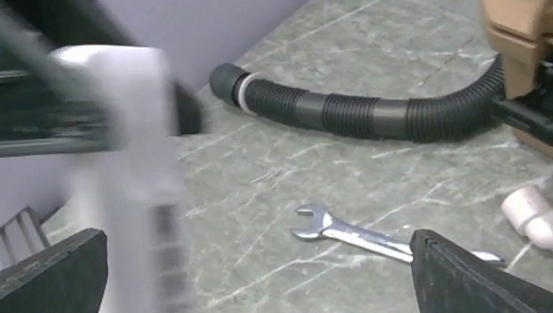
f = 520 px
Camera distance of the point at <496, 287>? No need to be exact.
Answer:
9 centimetres
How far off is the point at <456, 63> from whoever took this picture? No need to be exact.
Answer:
64 centimetres
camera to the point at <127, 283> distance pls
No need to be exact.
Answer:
18 centimetres
